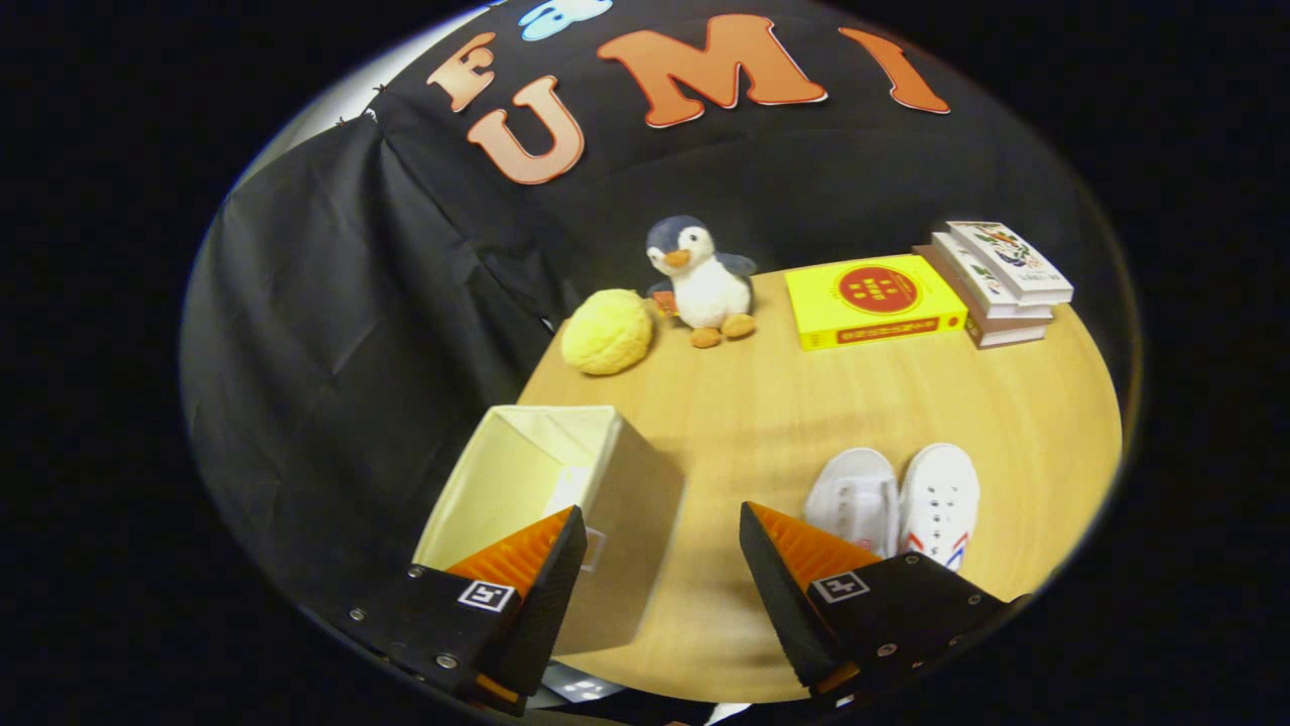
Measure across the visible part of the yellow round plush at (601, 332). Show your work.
Actual span ≈ 14.1 cm
Opposite edges: (563, 332), (652, 332)
Span in pixels = 652 − 563 = 89 px
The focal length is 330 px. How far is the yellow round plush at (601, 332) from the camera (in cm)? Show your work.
Depth = focal length × actual span / span in pixels = 330 × 14.1 / 89 = 52.3 cm
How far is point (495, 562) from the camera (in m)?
0.088
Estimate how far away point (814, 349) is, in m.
0.413
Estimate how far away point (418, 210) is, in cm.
67.9
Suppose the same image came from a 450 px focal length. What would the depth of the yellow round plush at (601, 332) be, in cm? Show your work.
Depth = focal length × actual span / span in pixels = 450 × 14.1 / 89 = 71.3 cm
